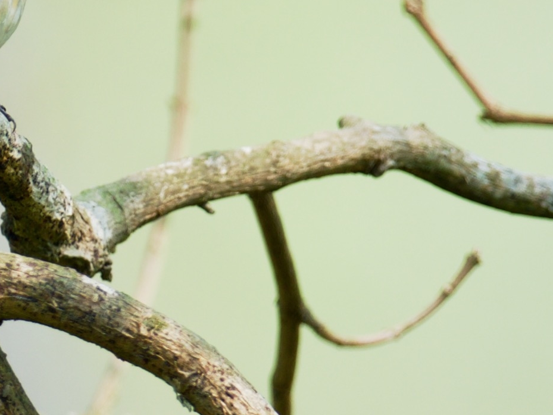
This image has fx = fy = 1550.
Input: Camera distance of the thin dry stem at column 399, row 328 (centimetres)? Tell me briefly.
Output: Measured from the camera, the thin dry stem at column 399, row 328 is 48.3 centimeters away.
